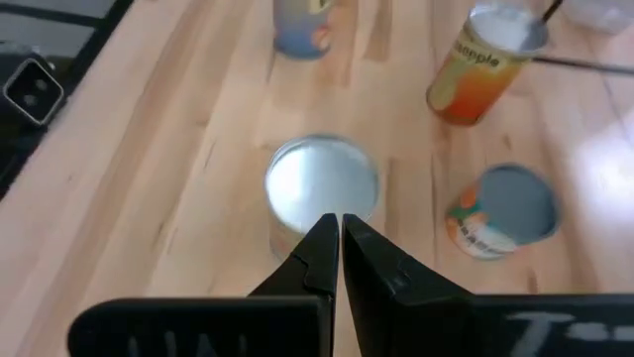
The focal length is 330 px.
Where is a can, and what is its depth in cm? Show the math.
Position in the image: (321, 183)
Endpoints: (270, 206), (371, 161)
Apparent size = √((371 − 270)² + (206 − 161)²) = 111 px
Actual size ≈ 6.5 cm
Distance = focal length × actual size ÷ apparent size = 330 × 6.5 ÷ 111 = 19.3 cm
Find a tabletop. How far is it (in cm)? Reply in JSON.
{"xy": [178, 149], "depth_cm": 29.8}
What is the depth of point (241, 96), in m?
0.333
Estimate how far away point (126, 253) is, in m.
0.251
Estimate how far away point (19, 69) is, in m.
0.266
